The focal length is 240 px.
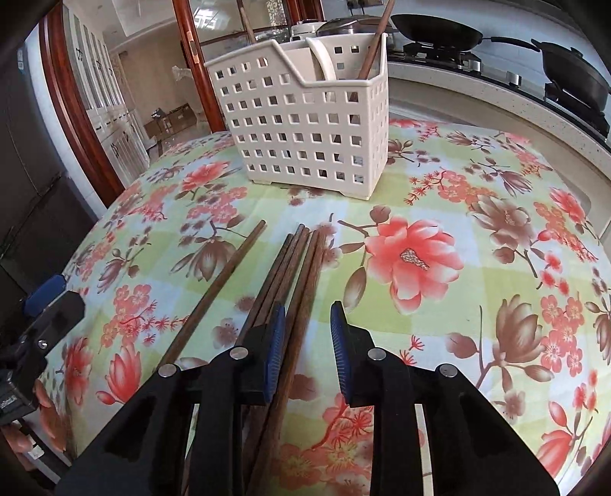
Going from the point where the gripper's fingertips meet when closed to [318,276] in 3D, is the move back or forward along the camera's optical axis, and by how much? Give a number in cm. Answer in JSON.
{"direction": "forward", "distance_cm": 3.2}

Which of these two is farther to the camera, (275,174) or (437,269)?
(275,174)

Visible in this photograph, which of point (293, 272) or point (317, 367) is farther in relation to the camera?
point (293, 272)

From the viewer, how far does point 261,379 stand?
0.212 feet

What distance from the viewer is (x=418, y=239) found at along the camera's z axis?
16.8 cm

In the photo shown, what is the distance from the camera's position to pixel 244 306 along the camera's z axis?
6.13 inches

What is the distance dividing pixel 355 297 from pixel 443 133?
319mm

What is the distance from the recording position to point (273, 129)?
0.19 metres

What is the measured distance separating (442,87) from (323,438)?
0.57 meters

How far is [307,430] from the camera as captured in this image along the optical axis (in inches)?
3.86

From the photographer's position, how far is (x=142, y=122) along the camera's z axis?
369.1 centimetres

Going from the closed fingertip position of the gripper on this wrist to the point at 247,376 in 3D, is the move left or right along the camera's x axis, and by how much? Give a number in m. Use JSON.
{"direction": "left", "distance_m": 0.020}

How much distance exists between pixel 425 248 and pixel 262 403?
15.2cm

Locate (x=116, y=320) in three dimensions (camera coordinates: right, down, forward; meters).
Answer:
(-0.181, 0.065, 0.163)

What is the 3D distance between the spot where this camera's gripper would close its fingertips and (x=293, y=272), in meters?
0.04

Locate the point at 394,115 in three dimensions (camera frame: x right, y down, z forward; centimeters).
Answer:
(23.4, -36.7, 52.5)

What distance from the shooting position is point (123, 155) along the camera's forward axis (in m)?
1.43

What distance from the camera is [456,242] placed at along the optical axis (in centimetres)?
16.0

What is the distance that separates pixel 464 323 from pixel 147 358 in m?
0.22

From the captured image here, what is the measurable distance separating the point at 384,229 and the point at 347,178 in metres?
0.06

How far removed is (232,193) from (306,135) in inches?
4.65

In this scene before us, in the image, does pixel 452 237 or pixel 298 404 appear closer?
pixel 298 404

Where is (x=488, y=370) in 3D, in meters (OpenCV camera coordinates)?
(0.107, 0.070, 0.096)

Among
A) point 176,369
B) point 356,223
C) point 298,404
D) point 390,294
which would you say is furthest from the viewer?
point 356,223

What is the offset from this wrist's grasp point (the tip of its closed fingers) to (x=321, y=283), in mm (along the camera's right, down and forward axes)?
(8, -15, 29)

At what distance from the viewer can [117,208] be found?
32.6 centimetres

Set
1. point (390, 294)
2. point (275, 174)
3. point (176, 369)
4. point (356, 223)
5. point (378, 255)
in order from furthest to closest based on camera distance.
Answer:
1. point (275, 174)
2. point (356, 223)
3. point (378, 255)
4. point (390, 294)
5. point (176, 369)
